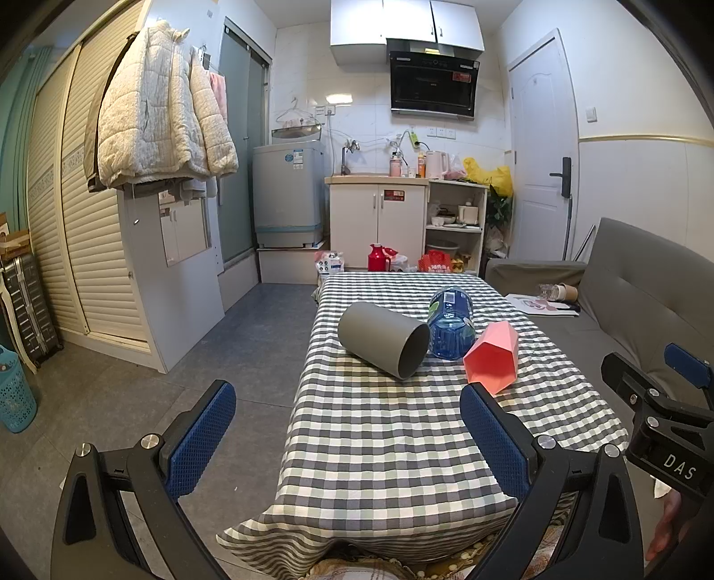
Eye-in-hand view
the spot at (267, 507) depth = 57.0 cm
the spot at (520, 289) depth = 105.1 cm
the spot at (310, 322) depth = 154.6 cm
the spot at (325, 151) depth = 203.7 cm
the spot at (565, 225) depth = 120.8 cm
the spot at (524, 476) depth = 5.4 cm
